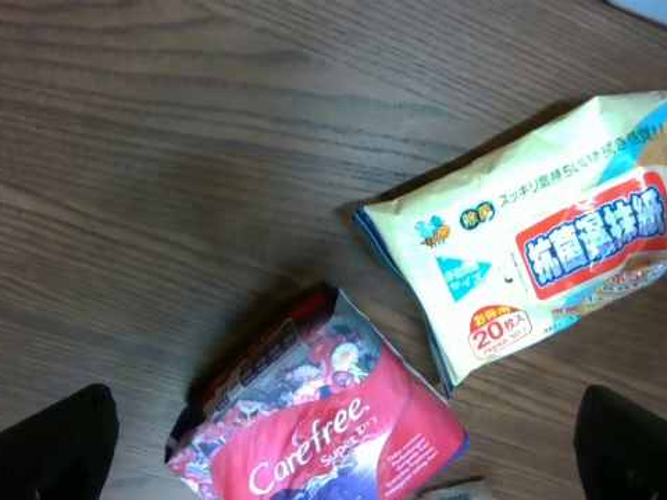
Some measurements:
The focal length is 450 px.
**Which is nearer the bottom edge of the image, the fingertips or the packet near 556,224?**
The fingertips

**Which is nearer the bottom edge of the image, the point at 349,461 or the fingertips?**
The point at 349,461

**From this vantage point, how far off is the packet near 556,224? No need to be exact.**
Approx. 243mm

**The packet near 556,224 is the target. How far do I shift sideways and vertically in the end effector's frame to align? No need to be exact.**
Right 119mm / down 22mm

